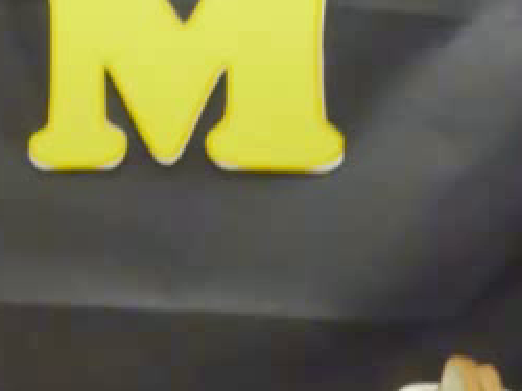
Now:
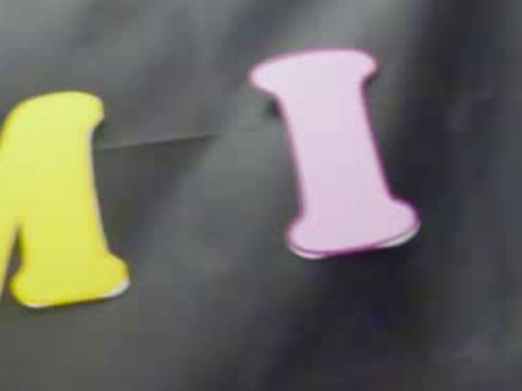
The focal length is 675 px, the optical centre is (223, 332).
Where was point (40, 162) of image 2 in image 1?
[262, 4]
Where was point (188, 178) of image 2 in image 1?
[430, 60]
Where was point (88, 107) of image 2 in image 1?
out of view
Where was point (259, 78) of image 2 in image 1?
out of view
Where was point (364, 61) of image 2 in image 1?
out of view
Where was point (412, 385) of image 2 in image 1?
out of view
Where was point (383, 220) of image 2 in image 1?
out of view
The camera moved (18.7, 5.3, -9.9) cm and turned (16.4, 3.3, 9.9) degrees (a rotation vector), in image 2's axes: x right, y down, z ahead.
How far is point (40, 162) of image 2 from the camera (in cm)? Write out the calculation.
Same point in image 1: (262, 4)
Lens distortion: too large to triangulate
Depth by eye ≈ 81.4 cm
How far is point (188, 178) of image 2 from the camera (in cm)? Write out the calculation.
Same point in image 1: (430, 60)
Lens distortion: too large to triangulate
Depth by eye ≈ 81.5 cm
